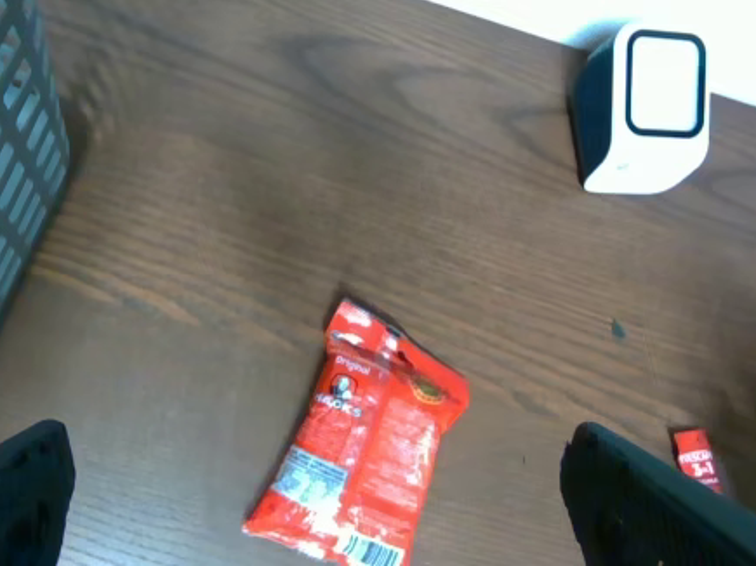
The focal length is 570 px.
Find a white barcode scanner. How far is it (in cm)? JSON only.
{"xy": [640, 94], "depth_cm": 44.6}
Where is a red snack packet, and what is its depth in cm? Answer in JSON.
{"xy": [338, 511], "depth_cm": 35.9}
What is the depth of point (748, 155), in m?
0.54
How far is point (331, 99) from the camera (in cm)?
48.7
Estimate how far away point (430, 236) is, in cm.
46.3
